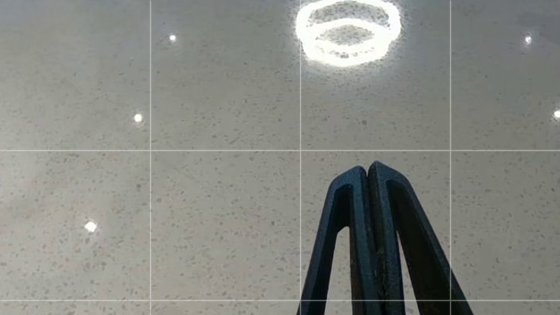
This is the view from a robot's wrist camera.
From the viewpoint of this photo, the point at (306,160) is 0.435 m away.
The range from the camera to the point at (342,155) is 0.436 m.
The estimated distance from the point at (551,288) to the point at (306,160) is 0.216 m.
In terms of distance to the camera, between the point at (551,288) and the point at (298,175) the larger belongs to the point at (298,175).
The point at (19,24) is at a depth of 0.645 m.
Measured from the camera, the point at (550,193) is 0.386 m away.
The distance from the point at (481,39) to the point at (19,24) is 0.539 m.
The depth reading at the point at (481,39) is 0.548 m.
